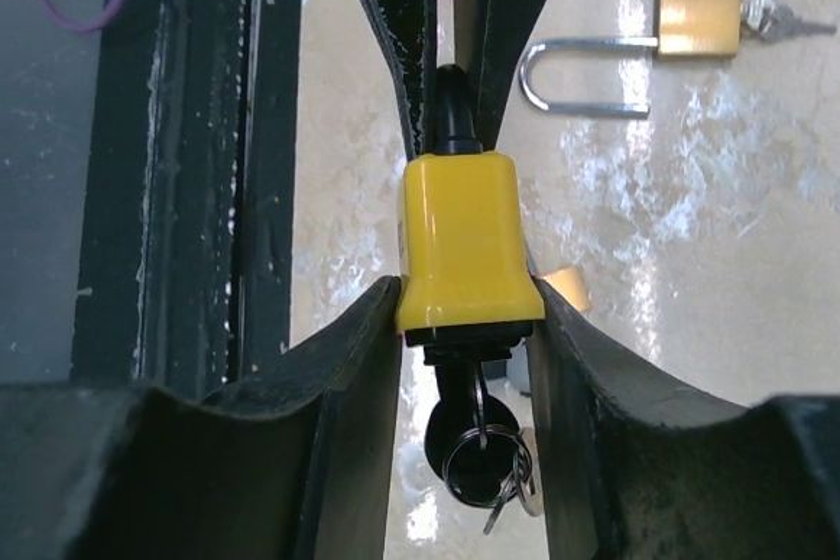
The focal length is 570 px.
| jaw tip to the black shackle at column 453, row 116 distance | 4.8 cm |
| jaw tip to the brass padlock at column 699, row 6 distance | 26.1 cm |
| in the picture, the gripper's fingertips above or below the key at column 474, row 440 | above |
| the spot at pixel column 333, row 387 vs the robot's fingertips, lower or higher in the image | lower |
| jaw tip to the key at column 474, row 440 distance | 4.0 cm |
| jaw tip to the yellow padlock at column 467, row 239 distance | 4.2 cm |
